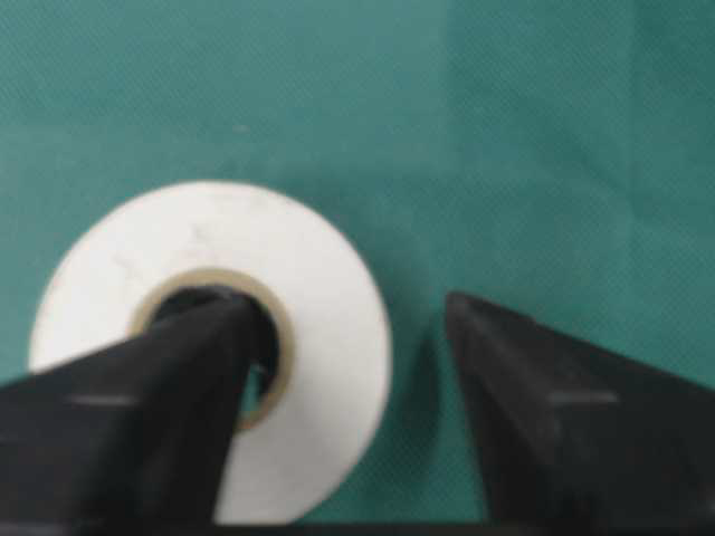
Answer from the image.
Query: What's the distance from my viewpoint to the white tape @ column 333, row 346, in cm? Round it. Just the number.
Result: 13
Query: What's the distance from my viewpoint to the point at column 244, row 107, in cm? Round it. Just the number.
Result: 17
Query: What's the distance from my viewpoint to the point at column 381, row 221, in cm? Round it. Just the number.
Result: 17
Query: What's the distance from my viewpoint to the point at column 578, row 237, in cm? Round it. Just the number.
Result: 17
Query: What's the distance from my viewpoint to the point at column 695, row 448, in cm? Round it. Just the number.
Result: 8
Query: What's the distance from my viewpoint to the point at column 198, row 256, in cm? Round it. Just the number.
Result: 15
